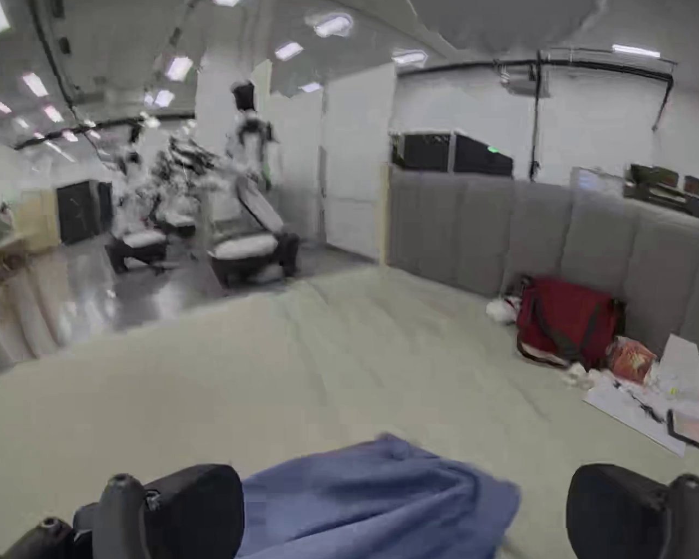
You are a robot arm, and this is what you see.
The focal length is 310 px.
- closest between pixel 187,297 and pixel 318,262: pixel 187,297
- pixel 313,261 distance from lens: 2.94 metres
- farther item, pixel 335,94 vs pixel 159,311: pixel 335,94
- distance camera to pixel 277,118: 3.80 metres
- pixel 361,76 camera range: 2.50 metres
